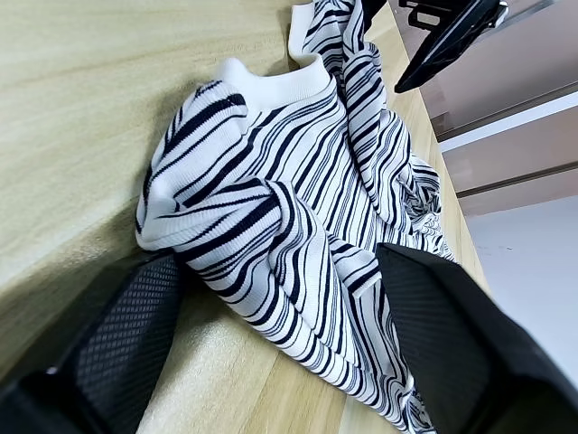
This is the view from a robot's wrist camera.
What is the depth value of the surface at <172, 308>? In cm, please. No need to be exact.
I'd say 8 cm.
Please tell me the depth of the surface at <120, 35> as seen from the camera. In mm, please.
Somewhere near 97 mm.
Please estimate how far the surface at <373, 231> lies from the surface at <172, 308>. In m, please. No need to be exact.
That's roughly 0.17 m.
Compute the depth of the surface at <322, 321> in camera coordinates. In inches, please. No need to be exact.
It's roughly 5 in from the lens.
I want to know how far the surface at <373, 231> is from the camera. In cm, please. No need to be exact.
21 cm.
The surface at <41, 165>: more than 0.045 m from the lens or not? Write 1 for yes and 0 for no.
1
